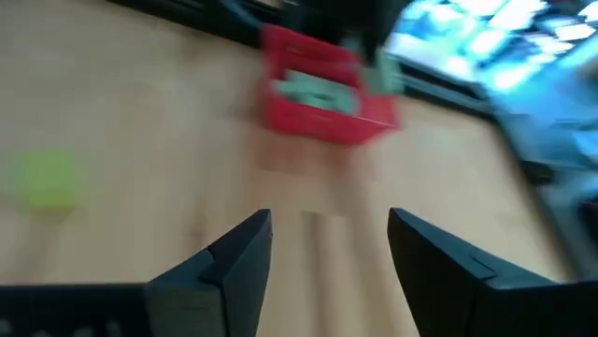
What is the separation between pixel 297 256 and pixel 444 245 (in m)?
0.21

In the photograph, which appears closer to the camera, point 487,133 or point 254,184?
point 254,184

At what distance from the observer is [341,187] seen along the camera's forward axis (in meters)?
0.33

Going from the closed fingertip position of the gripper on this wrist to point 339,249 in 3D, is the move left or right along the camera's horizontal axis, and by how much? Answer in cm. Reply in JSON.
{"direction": "right", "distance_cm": 2.2}

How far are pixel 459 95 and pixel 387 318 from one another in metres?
0.44

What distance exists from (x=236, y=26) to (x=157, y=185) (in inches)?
8.88

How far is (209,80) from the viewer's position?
329 mm

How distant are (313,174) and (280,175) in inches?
1.52

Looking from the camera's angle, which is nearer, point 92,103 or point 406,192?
point 92,103

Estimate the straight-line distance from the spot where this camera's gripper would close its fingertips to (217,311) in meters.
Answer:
0.06

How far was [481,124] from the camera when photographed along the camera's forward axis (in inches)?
22.10

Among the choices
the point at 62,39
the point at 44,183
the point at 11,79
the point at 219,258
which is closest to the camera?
the point at 219,258

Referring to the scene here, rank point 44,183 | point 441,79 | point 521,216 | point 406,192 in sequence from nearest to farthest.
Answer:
point 44,183, point 406,192, point 521,216, point 441,79

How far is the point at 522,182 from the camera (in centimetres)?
51.6

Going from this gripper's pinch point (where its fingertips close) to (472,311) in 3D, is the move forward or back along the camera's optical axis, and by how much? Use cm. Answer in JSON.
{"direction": "back", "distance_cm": 4.9}

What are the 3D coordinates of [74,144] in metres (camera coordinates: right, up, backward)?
(-0.180, 0.020, -0.234)

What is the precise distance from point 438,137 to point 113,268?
450 mm

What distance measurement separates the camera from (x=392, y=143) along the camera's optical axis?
41.5cm

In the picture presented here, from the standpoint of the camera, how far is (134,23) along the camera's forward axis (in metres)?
0.32

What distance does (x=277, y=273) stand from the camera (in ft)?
0.83

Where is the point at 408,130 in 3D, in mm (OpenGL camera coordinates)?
(152, 58, -449)

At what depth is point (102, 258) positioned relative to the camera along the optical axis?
0.20 metres

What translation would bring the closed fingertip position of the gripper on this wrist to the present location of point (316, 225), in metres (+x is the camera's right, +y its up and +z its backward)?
(0.000, -0.035, -0.186)

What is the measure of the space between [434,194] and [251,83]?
272mm

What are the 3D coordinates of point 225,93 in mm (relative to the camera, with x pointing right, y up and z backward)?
(-87, 84, -330)

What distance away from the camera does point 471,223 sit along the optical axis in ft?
1.32
